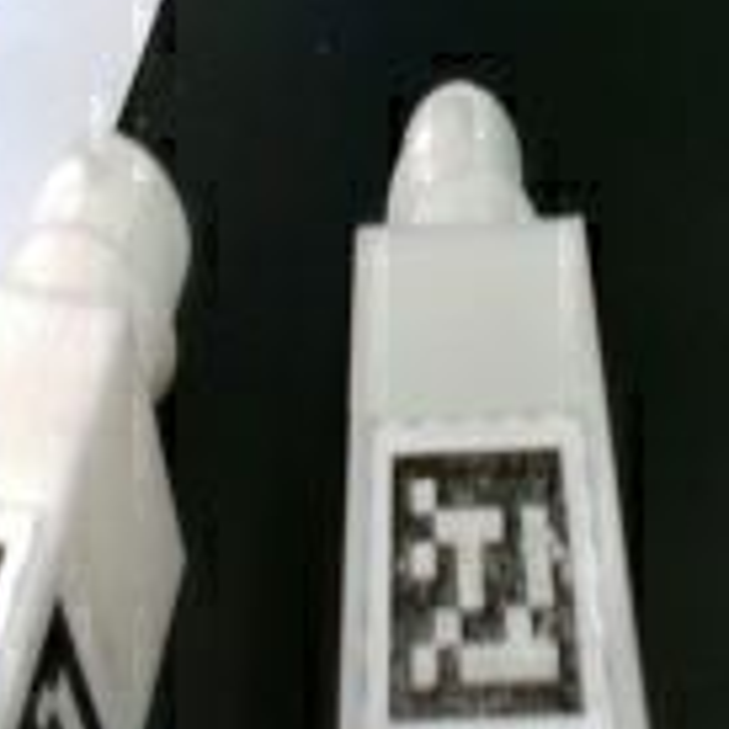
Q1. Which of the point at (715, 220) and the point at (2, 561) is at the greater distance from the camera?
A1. point at (715, 220)

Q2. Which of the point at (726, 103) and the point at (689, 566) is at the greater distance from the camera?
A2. point at (726, 103)

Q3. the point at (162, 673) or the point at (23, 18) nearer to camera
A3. point at (162, 673)

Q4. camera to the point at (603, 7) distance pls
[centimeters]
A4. 17

